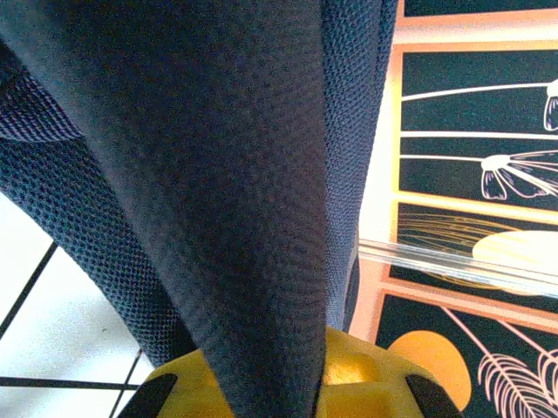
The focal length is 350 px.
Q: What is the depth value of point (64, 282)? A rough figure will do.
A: Somewhere near 18 cm.
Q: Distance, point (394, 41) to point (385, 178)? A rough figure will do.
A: approx 29 cm
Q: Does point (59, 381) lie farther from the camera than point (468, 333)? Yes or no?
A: no
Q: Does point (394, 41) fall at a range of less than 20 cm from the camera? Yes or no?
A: no
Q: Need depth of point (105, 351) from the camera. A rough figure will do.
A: The depth is 21 cm.
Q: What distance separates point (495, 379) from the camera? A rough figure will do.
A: Looks like 72 cm.
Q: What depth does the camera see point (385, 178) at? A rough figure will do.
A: About 63 cm.
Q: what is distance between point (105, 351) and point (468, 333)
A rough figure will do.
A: My estimate is 80 cm.
